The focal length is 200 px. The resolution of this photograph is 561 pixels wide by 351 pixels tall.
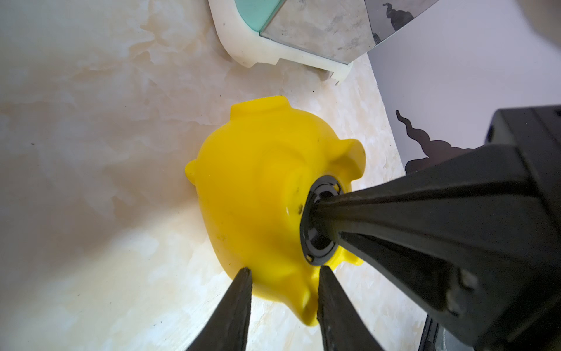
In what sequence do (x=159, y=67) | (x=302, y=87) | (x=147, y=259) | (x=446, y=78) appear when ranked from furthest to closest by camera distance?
1. (x=446, y=78)
2. (x=302, y=87)
3. (x=159, y=67)
4. (x=147, y=259)

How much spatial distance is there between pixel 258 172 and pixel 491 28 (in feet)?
1.600

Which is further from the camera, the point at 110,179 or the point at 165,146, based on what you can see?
the point at 165,146

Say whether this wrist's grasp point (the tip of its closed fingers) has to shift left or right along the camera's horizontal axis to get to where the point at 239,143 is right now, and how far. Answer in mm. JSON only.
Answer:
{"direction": "left", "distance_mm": 22}

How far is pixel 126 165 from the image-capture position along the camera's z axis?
0.432 feet

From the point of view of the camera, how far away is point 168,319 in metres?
0.135

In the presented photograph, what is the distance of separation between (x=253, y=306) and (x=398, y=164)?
37.7 centimetres

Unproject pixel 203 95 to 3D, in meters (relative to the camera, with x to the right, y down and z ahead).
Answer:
(-0.070, -0.059, 0.171)

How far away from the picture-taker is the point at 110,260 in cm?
12.1

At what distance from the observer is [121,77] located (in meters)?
0.137

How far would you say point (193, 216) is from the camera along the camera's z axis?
0.154 m

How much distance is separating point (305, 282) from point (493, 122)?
4.34 inches

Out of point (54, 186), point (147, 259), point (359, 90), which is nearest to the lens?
point (54, 186)

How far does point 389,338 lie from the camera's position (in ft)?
0.992

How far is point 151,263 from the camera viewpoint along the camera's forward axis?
13.3 cm

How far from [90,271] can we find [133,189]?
1.90 inches

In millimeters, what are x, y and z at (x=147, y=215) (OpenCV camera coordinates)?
(-94, 30, 135)

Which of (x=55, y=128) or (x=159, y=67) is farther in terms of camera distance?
(x=159, y=67)

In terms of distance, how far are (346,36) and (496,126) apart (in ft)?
0.502

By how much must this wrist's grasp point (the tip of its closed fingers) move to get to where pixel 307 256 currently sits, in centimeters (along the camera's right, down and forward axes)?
(1.2, -0.9, 0.5)

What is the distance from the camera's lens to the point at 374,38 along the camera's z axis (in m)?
0.207

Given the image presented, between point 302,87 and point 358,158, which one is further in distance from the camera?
point 302,87

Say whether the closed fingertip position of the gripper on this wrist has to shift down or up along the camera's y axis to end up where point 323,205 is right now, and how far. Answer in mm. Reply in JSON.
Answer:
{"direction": "up", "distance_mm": 32}

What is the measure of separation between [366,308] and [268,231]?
27.7 cm

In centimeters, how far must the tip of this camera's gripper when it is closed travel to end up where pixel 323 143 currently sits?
6.8

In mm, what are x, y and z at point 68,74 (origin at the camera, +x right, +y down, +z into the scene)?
(-132, -54, 120)

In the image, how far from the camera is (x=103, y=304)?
11.7cm
